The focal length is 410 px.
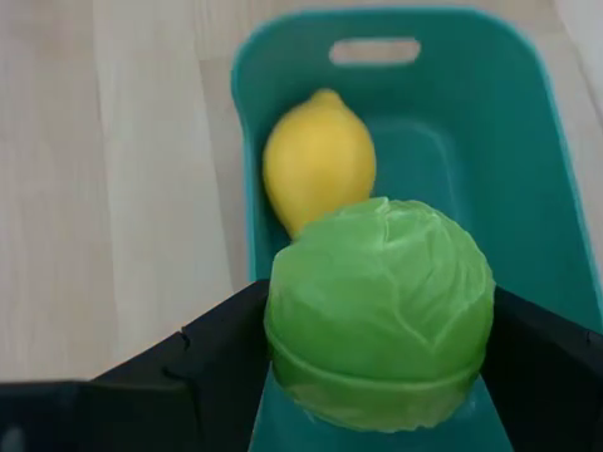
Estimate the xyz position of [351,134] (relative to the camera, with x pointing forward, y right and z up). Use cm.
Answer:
(14.8, 1.8, 3.3)

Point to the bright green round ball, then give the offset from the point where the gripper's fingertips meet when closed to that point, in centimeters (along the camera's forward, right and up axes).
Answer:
[381, 309], offset (-3.9, -0.6, 0.6)

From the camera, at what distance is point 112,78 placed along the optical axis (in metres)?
0.196

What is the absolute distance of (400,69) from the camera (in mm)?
160

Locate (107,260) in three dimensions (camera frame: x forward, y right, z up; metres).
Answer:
(0.174, -0.079, -0.014)

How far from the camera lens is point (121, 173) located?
0.184m

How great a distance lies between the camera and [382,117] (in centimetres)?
18.0

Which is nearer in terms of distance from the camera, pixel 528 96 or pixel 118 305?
pixel 528 96

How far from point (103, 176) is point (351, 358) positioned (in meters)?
0.154

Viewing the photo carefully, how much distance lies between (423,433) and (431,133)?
126 mm

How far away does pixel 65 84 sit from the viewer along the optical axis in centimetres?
19.5

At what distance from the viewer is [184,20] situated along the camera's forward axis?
20.3 cm

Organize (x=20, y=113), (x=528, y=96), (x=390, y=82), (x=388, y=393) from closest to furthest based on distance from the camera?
(x=388, y=393) → (x=528, y=96) → (x=390, y=82) → (x=20, y=113)

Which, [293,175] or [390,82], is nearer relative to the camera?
[293,175]

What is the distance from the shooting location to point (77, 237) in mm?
177

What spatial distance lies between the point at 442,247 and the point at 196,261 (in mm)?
121

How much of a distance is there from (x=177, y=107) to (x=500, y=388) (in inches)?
6.76

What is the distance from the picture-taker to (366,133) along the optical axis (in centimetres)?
15.3
